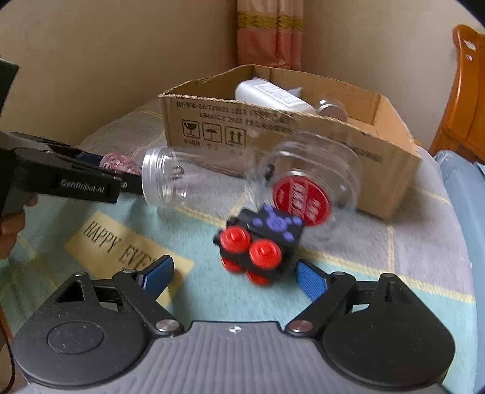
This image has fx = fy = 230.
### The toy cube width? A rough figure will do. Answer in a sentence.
The toy cube has a width of 5cm.

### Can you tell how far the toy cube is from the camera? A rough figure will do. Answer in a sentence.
From the viewpoint of this photo, the toy cube is 14cm away.

